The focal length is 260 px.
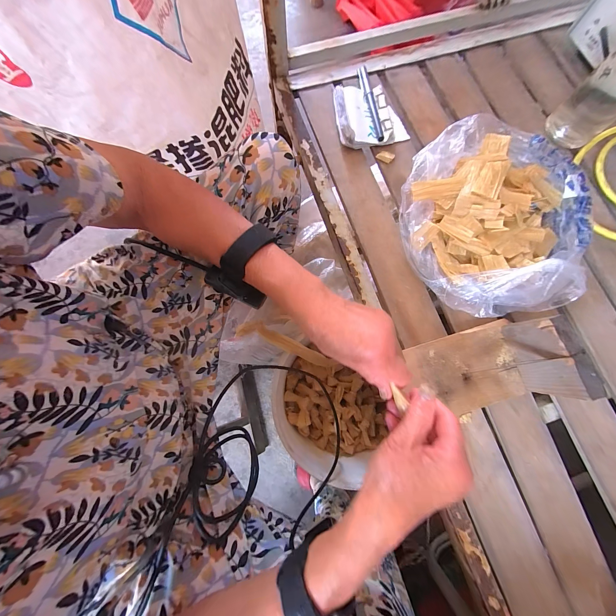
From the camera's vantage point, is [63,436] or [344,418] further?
[344,418]

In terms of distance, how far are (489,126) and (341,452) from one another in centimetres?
58.0

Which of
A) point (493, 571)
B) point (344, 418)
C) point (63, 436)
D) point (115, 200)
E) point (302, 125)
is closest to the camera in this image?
point (63, 436)

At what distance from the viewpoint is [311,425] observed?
0.519 m

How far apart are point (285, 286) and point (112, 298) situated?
0.662 feet

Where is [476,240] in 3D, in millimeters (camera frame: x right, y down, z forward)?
(208, -83, 321)

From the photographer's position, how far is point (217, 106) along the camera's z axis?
33.2 centimetres

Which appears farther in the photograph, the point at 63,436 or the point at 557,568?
the point at 557,568

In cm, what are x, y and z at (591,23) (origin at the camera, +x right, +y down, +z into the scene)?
(44.0, -44.2, 40.3)

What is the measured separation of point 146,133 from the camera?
30.5cm

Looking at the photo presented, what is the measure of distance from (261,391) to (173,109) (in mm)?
571

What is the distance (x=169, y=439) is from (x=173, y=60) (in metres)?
0.388

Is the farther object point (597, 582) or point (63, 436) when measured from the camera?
point (597, 582)

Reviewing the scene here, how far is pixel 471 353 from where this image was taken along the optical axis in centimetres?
30.5

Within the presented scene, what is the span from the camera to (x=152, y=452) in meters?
0.248

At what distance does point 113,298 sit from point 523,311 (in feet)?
1.563

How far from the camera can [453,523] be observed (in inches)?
11.23

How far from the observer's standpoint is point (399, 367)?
224mm

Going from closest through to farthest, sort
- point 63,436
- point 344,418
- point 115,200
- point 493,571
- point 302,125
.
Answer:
point 63,436, point 115,200, point 493,571, point 302,125, point 344,418

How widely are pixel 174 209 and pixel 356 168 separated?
0.271 meters

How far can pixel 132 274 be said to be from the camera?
29.1 centimetres

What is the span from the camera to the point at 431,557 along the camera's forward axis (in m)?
0.533

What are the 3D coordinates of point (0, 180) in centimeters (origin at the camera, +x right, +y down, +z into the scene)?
(-17.7, -7.3, 14.9)
